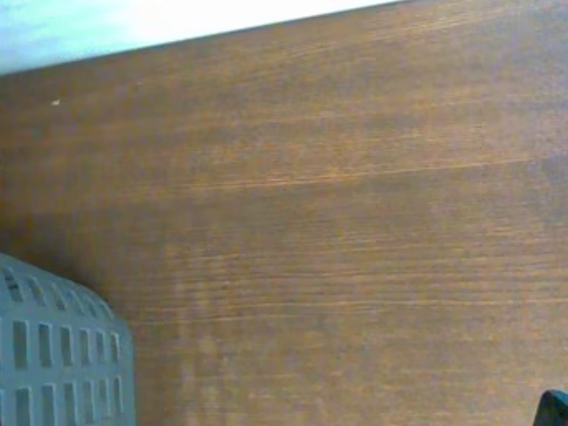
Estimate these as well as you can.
The scene depth at pixel (310, 418) is 40 centimeters.
Taking pixel (156, 388) as the reference, pixel (106, 57) is farther away by 9 centimeters.
Measured in 3D, the distance from pixel (62, 217) to pixel (260, 332) is 22 centimeters.
The nearer to the camera, of pixel (517, 254) and pixel (62, 217), is pixel (517, 254).
